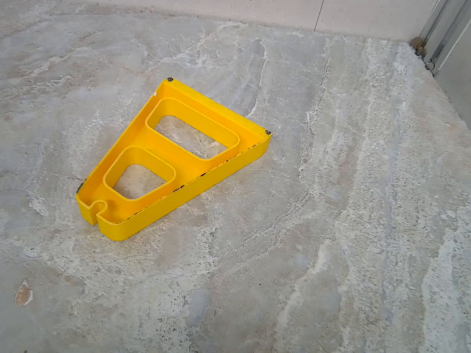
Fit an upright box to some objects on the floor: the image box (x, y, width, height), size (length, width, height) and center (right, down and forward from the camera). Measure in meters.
1. yellow plastic bracket: [76, 78, 195, 163]; [0.124, 0.095, 0.019]; [-0.045, -0.007, 0.230] m

